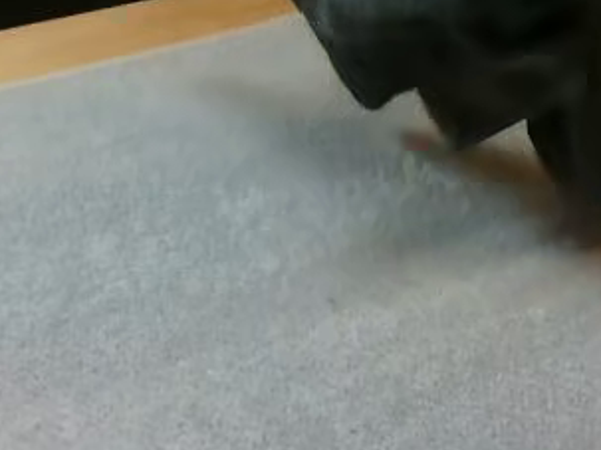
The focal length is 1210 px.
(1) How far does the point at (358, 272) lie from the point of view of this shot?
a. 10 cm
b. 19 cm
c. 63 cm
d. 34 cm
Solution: c
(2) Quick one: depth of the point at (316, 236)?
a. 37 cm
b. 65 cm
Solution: b
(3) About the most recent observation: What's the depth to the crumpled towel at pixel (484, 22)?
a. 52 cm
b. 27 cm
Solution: a
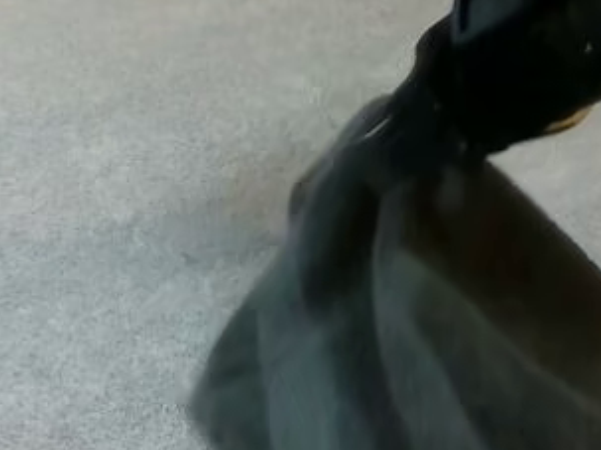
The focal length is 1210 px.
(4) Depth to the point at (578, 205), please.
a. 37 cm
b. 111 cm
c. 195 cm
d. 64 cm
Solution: d
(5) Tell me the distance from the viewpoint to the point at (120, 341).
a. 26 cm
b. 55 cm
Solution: b
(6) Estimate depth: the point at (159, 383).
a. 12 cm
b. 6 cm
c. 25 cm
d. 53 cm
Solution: d
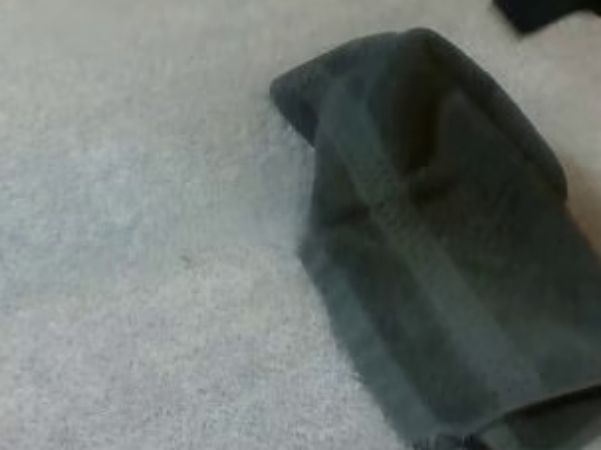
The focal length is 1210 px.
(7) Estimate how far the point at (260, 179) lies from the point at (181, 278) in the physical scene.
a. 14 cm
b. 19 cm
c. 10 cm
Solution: c
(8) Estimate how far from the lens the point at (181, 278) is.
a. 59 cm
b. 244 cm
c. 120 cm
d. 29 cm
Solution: a
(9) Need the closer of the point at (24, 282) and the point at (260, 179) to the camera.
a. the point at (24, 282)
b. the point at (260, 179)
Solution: a
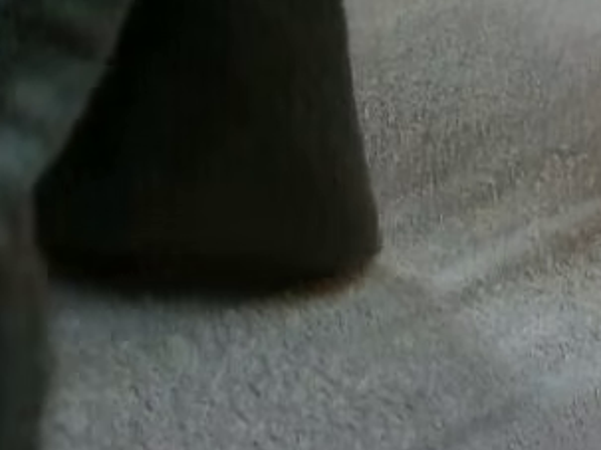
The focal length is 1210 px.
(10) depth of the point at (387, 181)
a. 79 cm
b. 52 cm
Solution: b
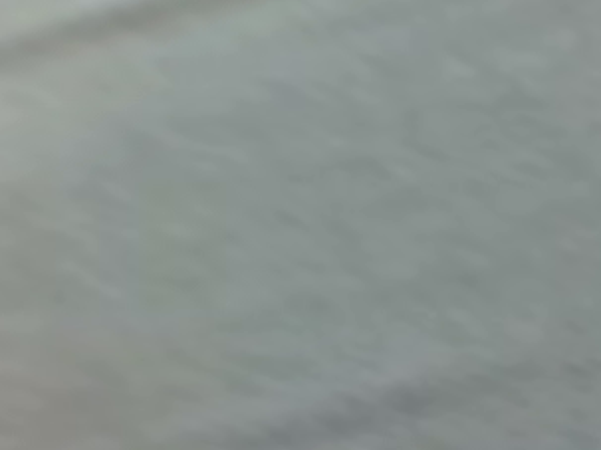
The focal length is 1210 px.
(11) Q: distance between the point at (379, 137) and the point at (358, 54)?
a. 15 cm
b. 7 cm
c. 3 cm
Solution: c
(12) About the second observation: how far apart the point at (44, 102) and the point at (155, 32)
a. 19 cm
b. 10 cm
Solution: b
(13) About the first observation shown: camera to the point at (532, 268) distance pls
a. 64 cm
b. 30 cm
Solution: a
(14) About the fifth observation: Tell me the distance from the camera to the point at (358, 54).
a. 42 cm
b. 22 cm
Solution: a
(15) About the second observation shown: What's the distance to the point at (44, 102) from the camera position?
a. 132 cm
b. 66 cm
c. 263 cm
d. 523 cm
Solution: b
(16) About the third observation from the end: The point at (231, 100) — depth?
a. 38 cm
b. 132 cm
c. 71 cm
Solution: c
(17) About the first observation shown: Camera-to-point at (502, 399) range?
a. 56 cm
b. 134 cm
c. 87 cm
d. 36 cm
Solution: a
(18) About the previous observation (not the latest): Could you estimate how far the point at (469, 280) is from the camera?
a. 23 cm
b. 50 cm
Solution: b
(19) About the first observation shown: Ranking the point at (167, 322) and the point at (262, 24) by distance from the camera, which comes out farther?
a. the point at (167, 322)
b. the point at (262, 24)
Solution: b
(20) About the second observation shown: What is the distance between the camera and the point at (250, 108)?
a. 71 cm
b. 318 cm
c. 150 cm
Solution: a
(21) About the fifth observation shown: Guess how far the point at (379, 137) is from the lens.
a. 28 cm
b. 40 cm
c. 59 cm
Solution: b
